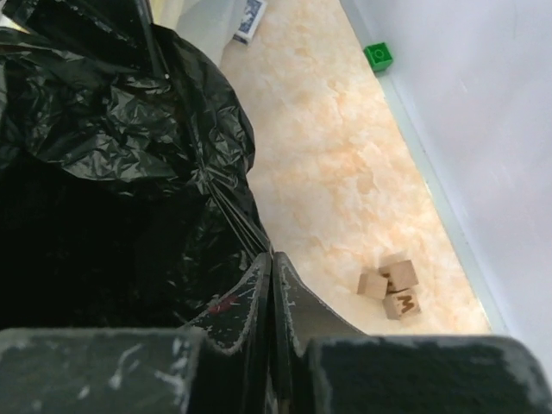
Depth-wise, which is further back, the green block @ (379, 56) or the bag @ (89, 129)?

The green block

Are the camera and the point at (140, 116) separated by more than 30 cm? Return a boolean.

False

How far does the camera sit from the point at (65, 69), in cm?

16.4 cm

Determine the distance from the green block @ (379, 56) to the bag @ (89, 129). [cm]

46.9 cm

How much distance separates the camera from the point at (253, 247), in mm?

170 mm

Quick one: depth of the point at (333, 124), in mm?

495 mm

